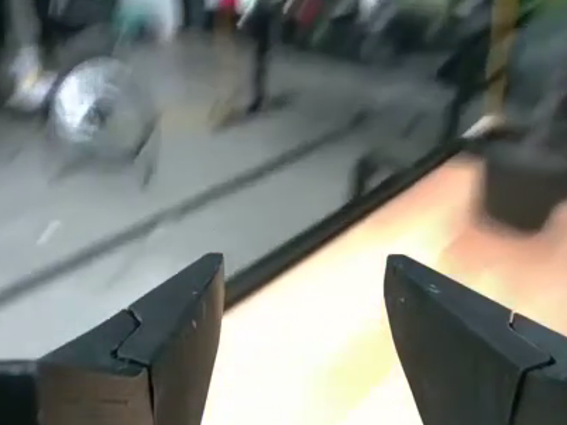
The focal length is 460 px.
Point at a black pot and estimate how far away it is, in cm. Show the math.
Position in the image: (531, 174)
Opposite edges: (522, 230), (534, 149)
Size in the image = √((534 - 522)² + (230 - 149)²) = 82 px
Actual size ≈ 9.5 cm
Distance from the camera = focal length · actual size / size in the image = 460 · 9.5 / 82 = 53.3 cm
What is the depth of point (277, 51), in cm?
422.9
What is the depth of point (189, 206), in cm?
212.3
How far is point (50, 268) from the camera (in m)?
1.746
